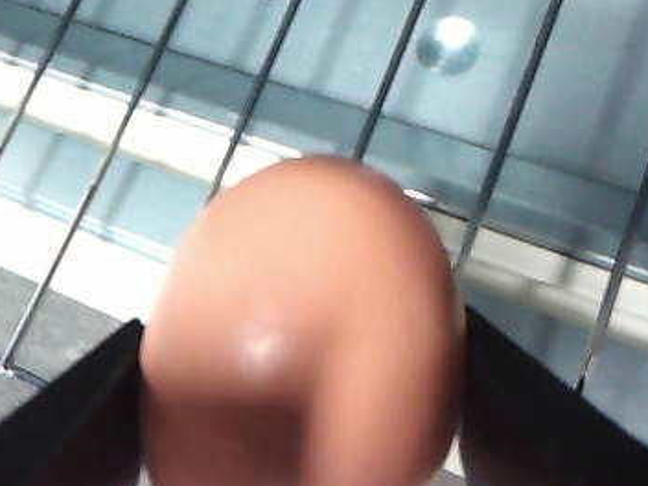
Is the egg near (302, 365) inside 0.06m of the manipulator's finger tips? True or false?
true
